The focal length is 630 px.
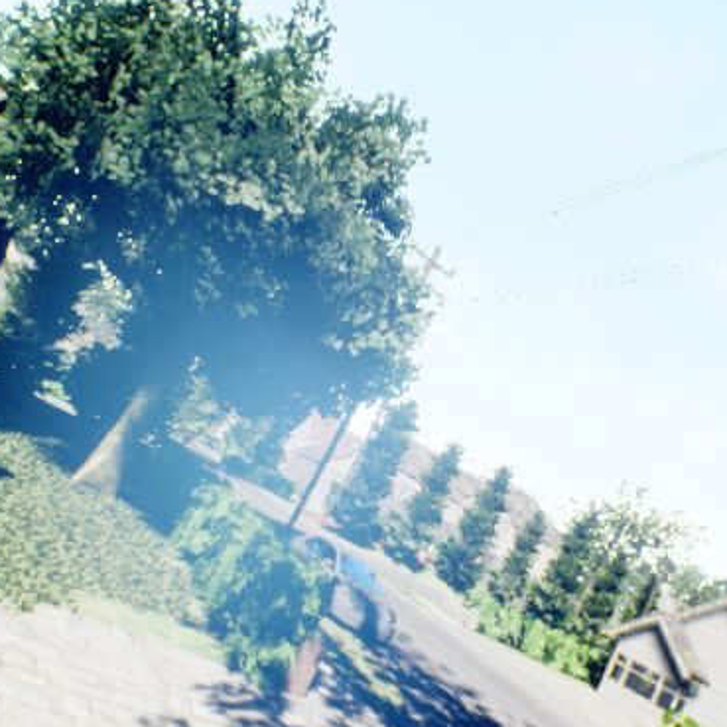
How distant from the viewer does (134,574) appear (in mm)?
10953

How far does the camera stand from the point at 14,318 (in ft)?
73.1

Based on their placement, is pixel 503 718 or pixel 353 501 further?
pixel 353 501

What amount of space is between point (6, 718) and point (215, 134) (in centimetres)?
1174

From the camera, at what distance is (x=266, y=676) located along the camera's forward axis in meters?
8.75

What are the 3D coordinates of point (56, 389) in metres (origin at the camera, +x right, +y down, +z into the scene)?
(-18.82, 1.77, 39.41)

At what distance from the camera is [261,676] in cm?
912

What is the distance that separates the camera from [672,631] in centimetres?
2986

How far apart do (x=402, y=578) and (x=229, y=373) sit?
99.1ft

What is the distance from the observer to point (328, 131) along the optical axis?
17.7 metres

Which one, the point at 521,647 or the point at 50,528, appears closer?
the point at 50,528

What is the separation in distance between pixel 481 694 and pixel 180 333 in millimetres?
12769

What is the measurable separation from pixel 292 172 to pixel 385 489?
3694cm

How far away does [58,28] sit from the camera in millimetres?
13541

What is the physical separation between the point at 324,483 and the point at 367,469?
17.9 m

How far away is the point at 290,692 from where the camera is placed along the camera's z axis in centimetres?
899

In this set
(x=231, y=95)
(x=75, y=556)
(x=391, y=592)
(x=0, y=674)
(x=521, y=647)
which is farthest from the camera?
(x=521, y=647)

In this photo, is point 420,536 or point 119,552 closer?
point 119,552

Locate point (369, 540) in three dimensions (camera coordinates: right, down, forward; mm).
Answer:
(517, 14106, 48531)

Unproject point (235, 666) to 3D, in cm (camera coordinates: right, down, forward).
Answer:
(-188, 450, 900)

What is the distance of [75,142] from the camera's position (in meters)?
13.8

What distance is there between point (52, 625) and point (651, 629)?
1267 inches

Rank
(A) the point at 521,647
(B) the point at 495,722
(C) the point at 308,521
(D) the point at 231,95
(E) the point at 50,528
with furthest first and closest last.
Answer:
(C) the point at 308,521
(A) the point at 521,647
(D) the point at 231,95
(B) the point at 495,722
(E) the point at 50,528
